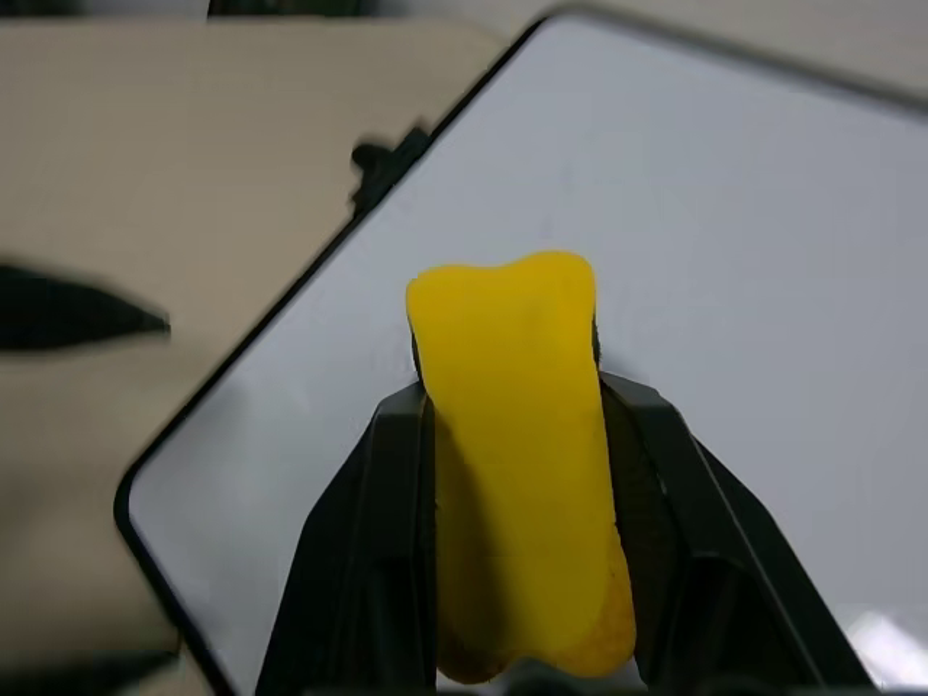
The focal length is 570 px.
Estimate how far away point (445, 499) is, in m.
0.089
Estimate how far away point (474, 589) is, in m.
0.085
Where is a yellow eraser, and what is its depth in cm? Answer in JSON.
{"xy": [529, 558], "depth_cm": 8.4}
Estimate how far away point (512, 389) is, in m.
0.094
